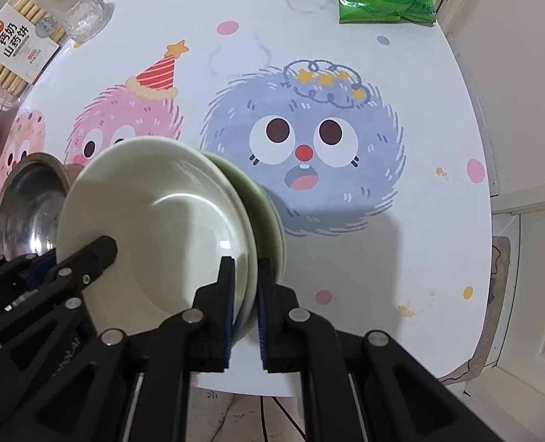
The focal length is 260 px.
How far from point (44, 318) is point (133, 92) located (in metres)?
0.25

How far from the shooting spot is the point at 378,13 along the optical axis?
7.75 inches

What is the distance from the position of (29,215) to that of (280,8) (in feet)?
1.30

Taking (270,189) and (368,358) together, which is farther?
(270,189)

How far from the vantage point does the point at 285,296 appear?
94 millimetres

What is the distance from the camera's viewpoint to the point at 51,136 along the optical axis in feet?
0.78

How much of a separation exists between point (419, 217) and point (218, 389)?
23.9 centimetres

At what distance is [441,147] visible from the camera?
0.667 feet

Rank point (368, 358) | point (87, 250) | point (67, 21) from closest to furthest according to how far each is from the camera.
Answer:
1. point (368, 358)
2. point (87, 250)
3. point (67, 21)

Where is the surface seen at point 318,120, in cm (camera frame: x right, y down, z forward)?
(4.2, -8.7, 21.3)

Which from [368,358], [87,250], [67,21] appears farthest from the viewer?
[67,21]

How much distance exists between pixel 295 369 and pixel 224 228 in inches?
3.57

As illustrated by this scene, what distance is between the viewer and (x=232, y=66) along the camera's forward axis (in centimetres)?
22.3

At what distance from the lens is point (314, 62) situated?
0.22 meters

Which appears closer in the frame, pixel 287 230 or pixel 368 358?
pixel 368 358

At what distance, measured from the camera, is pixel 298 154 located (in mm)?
213

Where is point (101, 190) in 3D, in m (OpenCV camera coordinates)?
(-0.091, -0.015, 0.117)

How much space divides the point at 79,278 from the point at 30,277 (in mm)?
30

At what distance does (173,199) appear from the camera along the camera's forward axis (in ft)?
0.49

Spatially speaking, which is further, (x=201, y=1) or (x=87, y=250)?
(x=201, y=1)

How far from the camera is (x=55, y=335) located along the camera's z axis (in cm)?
5.8

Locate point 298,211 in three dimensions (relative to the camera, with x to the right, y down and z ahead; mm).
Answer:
(21, -8, 210)

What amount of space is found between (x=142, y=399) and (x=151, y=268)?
0.400ft
